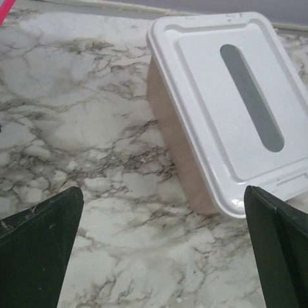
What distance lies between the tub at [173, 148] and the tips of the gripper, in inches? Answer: 12.1
